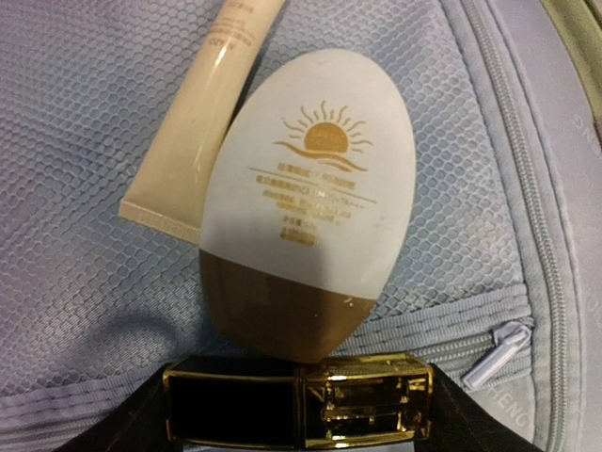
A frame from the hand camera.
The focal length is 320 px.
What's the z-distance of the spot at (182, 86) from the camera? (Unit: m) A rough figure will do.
approximately 0.09 m
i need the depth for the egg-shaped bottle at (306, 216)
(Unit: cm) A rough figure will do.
approximately 8 cm
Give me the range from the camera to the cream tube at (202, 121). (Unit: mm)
approximately 91 mm
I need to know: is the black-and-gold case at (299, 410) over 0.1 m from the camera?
no
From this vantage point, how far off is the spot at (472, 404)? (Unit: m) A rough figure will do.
approximately 0.06 m
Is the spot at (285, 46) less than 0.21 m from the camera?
yes
